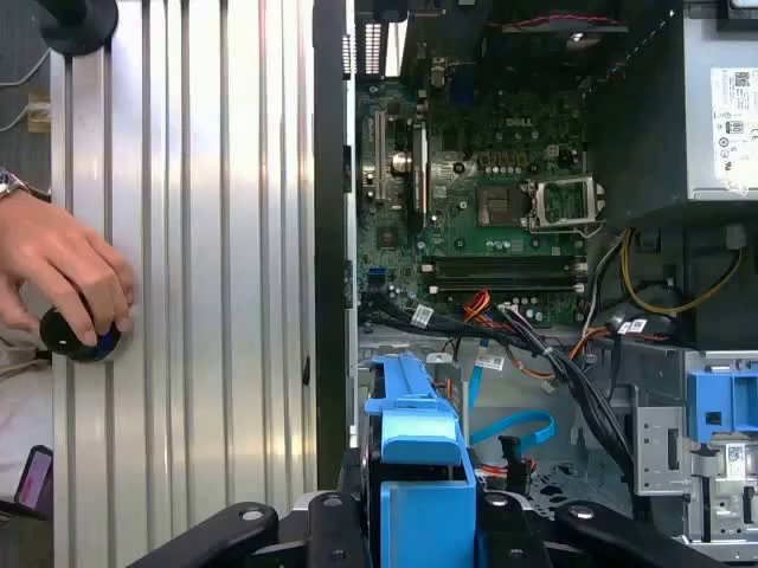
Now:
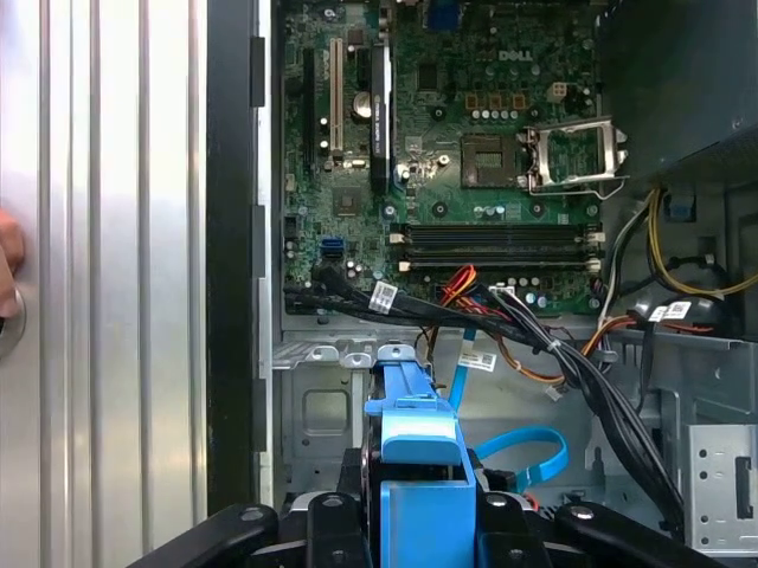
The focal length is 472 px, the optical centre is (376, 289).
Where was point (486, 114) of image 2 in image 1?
[496, 169]
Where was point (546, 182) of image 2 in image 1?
[543, 224]
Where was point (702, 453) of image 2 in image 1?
[646, 426]
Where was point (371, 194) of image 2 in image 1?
[406, 232]
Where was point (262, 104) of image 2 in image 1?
[350, 190]
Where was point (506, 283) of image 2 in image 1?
[511, 302]
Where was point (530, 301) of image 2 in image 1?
[529, 315]
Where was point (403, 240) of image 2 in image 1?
[432, 270]
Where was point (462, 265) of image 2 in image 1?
[478, 290]
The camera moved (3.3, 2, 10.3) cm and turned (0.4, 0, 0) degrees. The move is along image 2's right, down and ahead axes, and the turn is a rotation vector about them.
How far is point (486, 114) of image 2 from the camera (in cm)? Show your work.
In image 1: (496, 169)
Lens distortion: small
Without the rotation = (496, 169) rotated by (-0.4, 0, 0) degrees = (496, 173)
Disparity in y = 173 - 114 = 59 px
Pixels from centre = 173 - 289 = -116 px
Depth = (focal length × move down - pixels from centre × move ahead) / disparity = (472 × 2 - (-116) × 10.3) / 59 = (944 - (-1194.8)) / 59 = 2138.8 / 59 = 36.3 cm
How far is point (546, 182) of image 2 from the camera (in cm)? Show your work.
In image 1: (543, 224)
Lens distortion: small
Without the rotation = (543, 224) rotated by (-0.4, 0, 0) degrees = (543, 227)
Disparity in y = 227 - 182 = 45 px
Pixels from centre = 227 - 289 = -62 px
Depth = (focal length × move down - pixels from centre × move ahead) / disparity = (472 × 2 - (-62) × 10.3) / 45 = (944 - (-638.6)) / 45 = 1582.6 / 45 = 35.2 cm
